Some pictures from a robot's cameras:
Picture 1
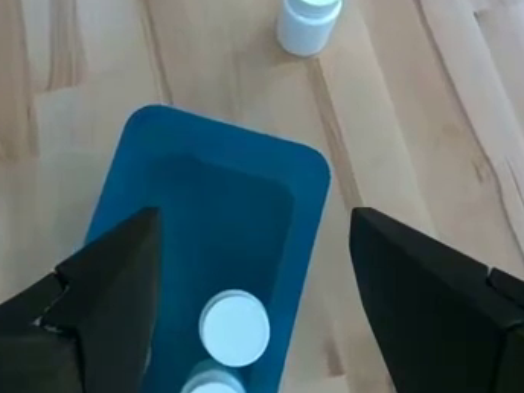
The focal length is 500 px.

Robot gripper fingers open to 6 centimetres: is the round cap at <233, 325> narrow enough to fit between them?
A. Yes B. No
A. Yes

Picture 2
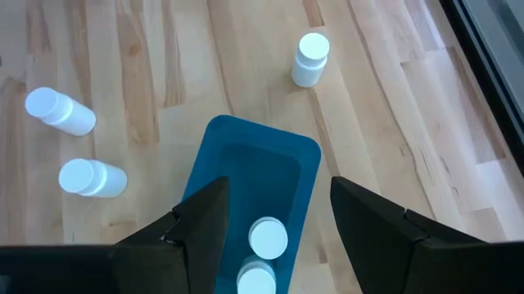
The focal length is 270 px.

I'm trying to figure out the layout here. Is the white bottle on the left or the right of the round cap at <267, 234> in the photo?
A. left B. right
A. left

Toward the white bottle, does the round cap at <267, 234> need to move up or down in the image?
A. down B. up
B. up

